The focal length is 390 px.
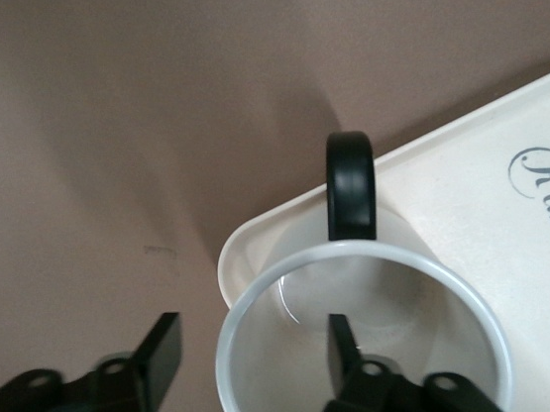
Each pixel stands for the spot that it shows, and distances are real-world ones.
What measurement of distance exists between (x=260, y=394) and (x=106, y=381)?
0.07 m

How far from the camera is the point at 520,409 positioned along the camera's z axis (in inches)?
8.16

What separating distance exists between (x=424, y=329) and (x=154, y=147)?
17.1cm

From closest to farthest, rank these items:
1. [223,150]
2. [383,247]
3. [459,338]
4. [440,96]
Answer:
[383,247] → [459,338] → [440,96] → [223,150]

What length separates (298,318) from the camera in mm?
212

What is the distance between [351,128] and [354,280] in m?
0.08

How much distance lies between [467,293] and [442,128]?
0.10 metres

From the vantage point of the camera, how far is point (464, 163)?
18.6 cm

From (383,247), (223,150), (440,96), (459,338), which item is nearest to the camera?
(383,247)

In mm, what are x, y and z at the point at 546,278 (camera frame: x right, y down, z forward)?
(137, 37, 192)

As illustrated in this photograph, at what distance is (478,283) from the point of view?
7.77 inches

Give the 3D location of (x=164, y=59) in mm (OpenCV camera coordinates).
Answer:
(-58, -76, 199)

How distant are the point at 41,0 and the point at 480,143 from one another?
23.7cm

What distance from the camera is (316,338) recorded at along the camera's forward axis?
0.695 ft

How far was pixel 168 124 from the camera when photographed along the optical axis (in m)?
0.21

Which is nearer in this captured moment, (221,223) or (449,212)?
(449,212)

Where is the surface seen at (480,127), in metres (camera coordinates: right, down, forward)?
(0.098, -0.038, 0.181)

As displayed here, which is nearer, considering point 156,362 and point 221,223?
point 156,362

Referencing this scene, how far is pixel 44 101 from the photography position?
0.699ft

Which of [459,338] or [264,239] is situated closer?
[459,338]

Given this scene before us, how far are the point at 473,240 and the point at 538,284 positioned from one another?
0.133 ft

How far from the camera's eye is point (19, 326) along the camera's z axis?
0.807ft

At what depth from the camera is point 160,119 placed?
0.21 metres
